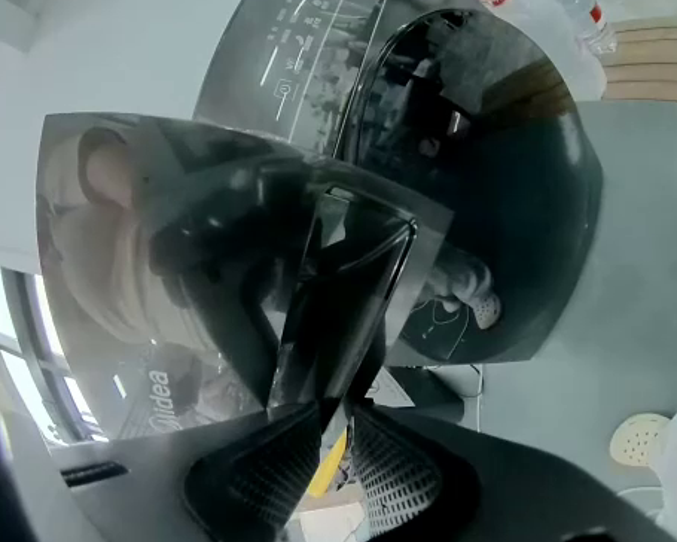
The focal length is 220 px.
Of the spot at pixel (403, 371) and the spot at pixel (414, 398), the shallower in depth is the spot at pixel (414, 398).
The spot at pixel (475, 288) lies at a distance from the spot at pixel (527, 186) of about twenty-eight centimetres.
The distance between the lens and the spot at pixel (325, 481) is forty-seven centimetres.
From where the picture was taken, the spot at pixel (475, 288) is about thirty-eight centimetres away.
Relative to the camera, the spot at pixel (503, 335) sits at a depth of forty centimetres.
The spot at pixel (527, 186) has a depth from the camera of forty centimetres.
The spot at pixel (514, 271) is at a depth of forty-two centimetres.
